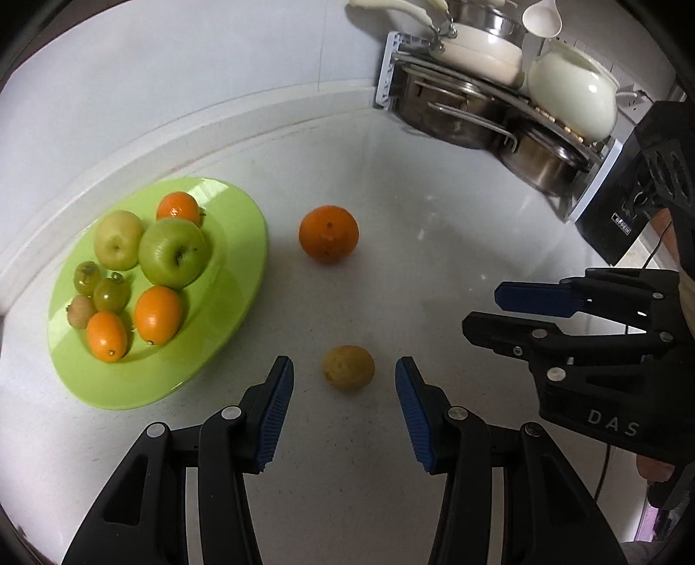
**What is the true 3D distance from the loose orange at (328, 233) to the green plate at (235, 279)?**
About 0.069 meters.

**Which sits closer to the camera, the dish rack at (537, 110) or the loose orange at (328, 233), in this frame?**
The loose orange.

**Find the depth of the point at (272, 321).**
About 0.170 meters.

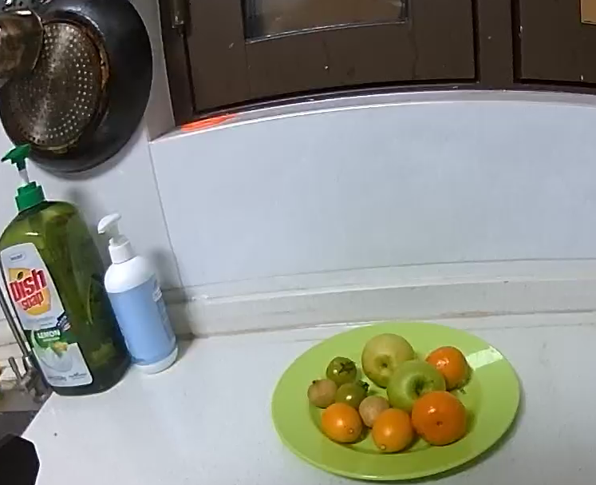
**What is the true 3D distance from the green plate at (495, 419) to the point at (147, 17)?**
About 0.569 meters.

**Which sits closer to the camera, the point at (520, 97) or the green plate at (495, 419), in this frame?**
The green plate at (495, 419).

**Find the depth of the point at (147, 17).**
About 0.532 meters.

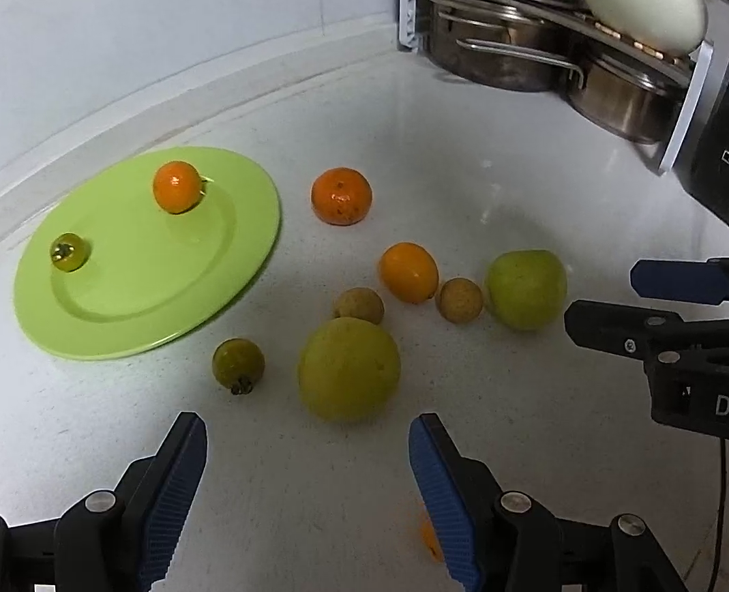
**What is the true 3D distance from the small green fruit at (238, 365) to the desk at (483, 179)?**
About 0.260 meters.

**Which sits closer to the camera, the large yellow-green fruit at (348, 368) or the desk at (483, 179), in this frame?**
The large yellow-green fruit.

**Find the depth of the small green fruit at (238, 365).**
About 0.207 meters.

